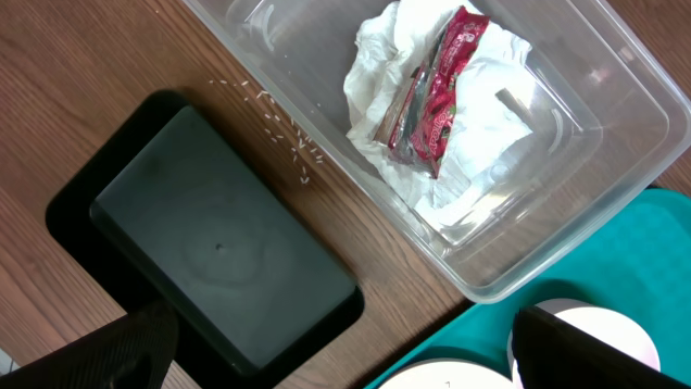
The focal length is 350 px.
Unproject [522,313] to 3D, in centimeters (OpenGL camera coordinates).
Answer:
(4.7, -3.1, -9.2)

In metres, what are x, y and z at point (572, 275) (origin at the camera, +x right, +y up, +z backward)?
(0.220, -0.079, -0.339)

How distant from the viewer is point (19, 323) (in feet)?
1.284

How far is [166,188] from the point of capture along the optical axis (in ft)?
1.174

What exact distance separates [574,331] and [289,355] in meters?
0.341

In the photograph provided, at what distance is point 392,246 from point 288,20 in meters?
0.235

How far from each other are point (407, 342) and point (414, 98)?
245mm

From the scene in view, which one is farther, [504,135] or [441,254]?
[441,254]

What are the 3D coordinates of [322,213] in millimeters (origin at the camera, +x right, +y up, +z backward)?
(-23, -19, -351)

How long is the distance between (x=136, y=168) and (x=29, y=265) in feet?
0.554

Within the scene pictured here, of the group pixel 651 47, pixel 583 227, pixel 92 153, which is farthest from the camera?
pixel 92 153

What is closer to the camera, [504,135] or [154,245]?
[504,135]

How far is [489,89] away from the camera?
0.998ft

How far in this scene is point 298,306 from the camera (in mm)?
363

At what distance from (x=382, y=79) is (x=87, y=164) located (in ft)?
0.970

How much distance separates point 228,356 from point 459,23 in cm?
38.5

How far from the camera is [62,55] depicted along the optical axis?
0.348 m

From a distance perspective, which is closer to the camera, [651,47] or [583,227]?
[583,227]

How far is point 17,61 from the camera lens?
13.84 inches

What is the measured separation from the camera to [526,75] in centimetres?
30.8

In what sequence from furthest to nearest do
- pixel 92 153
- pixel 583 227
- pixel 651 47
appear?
pixel 92 153 → pixel 651 47 → pixel 583 227

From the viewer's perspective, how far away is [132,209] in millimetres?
363

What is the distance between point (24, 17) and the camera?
0.345 m
